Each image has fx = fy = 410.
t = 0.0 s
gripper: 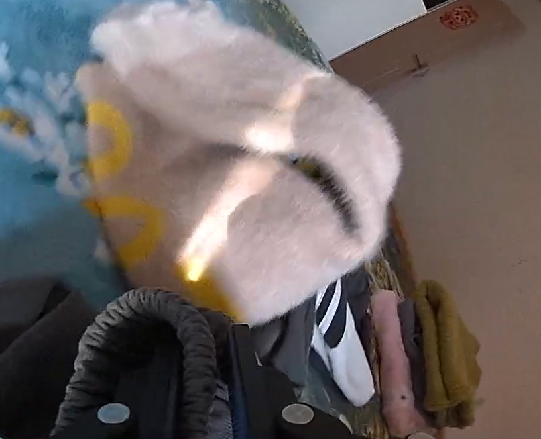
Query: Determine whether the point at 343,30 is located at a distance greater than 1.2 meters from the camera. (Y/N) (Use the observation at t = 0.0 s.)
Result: Y.
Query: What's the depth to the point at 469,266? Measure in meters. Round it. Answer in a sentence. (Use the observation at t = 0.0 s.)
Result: It's about 2.2 meters away.
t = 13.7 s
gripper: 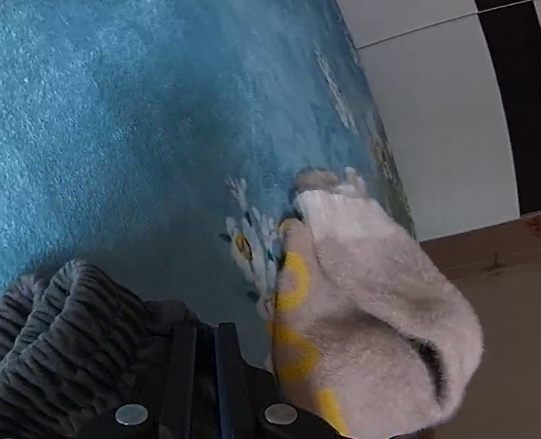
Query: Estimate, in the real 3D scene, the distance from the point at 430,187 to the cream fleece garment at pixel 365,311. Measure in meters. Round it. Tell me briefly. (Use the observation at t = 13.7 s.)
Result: Estimated: 1.7 meters.
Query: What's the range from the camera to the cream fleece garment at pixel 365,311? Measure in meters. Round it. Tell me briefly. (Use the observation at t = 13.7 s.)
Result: 0.3 meters.
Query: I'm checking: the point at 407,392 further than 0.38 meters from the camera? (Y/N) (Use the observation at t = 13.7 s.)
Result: N.
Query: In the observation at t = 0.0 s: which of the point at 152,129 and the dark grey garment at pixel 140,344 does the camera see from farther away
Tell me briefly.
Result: Farther: the point at 152,129
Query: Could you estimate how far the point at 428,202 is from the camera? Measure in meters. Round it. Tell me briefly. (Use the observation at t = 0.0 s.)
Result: Maybe 2.5 meters.
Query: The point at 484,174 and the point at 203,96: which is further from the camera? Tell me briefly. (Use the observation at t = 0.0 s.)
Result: The point at 484,174.
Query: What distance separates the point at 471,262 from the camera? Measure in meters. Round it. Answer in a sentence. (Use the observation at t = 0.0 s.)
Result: That's 2.2 meters.
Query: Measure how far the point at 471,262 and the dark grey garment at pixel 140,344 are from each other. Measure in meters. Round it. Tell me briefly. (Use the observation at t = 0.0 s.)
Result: Roughly 2.5 meters in a straight line.
